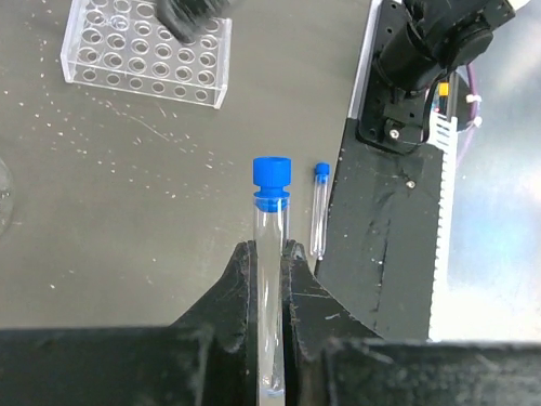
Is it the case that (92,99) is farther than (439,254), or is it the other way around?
(439,254)

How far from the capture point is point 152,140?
1.180 ft

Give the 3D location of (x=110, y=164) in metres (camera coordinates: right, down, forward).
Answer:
(-0.130, -0.032, 0.343)

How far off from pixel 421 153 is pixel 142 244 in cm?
29.4

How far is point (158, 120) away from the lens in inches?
14.47

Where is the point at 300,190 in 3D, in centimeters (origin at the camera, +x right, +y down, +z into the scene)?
(2.7, -1.2, 38.8)

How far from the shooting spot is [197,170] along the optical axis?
0.364 m

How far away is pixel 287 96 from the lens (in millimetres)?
417

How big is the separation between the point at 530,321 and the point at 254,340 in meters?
0.448

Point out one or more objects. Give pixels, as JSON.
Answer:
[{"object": "thin clear blue-capped tube", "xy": [269, 223]}, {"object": "clear tube rack", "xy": [148, 48]}]

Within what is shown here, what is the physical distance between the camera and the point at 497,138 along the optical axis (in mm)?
487

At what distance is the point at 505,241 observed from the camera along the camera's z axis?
1.448 ft

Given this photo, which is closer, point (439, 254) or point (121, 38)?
point (121, 38)

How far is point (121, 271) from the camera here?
319 millimetres

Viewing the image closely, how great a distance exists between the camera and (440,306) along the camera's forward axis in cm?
39.1

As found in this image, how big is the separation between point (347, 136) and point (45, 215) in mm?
279

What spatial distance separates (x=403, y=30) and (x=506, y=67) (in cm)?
21.6

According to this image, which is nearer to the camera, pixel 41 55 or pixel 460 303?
pixel 41 55
